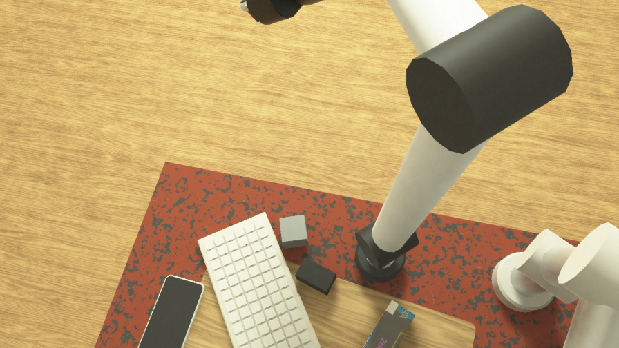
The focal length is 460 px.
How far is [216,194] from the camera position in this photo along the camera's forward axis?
0.873 meters

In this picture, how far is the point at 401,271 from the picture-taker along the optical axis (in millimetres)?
798

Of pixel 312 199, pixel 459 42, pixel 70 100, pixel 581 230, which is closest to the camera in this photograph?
pixel 459 42

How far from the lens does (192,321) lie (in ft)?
2.544

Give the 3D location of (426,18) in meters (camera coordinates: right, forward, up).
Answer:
(0.077, 0.306, 0.102)

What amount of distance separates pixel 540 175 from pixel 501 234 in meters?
0.967

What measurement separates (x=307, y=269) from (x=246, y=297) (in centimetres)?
11.2

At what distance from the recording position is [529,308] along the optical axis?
733 millimetres

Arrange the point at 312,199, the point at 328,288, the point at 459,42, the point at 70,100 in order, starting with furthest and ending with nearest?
1. the point at 70,100
2. the point at 312,199
3. the point at 328,288
4. the point at 459,42

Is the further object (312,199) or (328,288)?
(312,199)

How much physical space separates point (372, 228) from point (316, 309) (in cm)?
20.2

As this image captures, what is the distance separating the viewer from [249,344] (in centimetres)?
74.9

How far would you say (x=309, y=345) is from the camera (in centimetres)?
74.2

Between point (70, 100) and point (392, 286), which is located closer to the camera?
point (392, 286)

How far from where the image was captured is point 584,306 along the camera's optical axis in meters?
0.422

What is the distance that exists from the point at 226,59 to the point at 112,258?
0.896 metres

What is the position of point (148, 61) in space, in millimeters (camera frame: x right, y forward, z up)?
(-671, 1932, 467)

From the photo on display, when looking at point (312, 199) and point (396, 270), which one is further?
point (312, 199)

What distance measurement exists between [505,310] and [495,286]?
44 millimetres

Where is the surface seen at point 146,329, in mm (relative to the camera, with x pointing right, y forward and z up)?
(-272, 772, -259)

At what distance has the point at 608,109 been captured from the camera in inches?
68.43

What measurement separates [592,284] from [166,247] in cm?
66.6

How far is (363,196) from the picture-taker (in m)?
1.648
